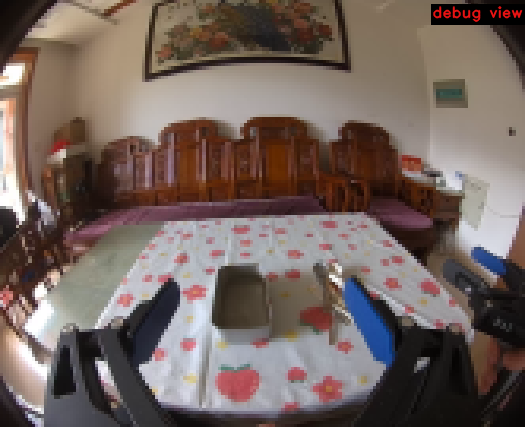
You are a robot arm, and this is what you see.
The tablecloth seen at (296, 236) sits 76.9 centimetres from the camera.
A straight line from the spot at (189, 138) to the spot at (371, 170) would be 154.2 centimetres long.
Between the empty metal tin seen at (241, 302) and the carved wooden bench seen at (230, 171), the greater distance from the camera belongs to the carved wooden bench.
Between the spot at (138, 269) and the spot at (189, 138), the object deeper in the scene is the spot at (189, 138).
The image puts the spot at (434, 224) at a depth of 105.9 centimetres.
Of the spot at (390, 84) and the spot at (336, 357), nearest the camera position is the spot at (336, 357).
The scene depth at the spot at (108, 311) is 39.7 centimetres.
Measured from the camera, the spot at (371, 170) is 151.3 centimetres away.
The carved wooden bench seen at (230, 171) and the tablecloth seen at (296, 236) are 94.6 centimetres apart.
